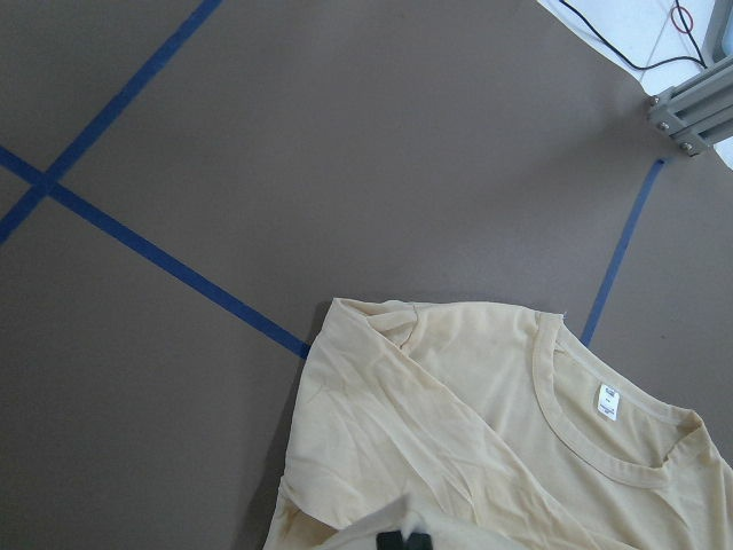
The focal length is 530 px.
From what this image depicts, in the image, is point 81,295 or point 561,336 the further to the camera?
point 561,336

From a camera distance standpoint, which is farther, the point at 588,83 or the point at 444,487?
the point at 588,83

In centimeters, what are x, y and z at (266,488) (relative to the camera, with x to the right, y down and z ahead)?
(-6.5, 13.6, 34.4)

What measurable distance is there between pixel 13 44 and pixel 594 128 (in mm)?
472

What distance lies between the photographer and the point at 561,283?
454 mm

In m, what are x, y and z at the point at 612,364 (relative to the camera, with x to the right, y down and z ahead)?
(0.210, 0.074, 0.456)

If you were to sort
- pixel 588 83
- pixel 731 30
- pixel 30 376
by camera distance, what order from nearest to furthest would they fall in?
pixel 30 376
pixel 588 83
pixel 731 30

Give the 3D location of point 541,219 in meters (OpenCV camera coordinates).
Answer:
(0.150, -0.051, 0.460)

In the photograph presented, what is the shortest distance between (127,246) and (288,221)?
0.351ft

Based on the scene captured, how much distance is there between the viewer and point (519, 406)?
0.413 metres

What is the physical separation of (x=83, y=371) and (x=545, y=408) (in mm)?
332

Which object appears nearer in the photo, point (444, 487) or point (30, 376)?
point (30, 376)

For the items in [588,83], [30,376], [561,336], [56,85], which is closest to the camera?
[30,376]

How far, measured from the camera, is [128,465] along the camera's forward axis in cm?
32.0

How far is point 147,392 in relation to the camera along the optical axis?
0.331m

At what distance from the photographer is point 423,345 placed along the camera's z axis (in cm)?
39.4

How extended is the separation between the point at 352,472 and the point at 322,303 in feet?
0.385

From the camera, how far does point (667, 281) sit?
0.496 m

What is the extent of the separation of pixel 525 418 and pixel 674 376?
167 millimetres

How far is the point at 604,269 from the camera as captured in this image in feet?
1.552

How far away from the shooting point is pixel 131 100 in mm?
362

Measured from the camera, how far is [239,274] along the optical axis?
0.364 m

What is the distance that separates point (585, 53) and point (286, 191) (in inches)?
13.29
